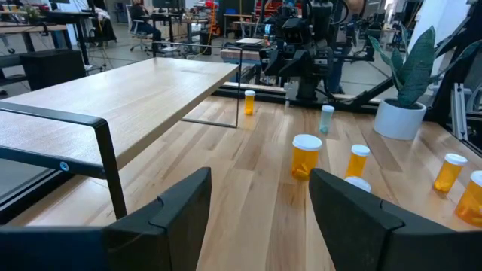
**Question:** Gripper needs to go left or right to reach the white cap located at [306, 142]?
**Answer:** I'm going with right.

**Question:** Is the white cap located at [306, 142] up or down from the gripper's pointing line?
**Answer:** The gripper should go down.

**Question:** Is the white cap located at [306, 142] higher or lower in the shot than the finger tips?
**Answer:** In the shot, the white cap located at [306, 142] appears higher than the finger tips.

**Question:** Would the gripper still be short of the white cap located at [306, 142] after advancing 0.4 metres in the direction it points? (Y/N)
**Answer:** N

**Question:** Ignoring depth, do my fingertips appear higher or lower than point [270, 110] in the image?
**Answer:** In the image, the fingertips appear lower than point [270, 110].

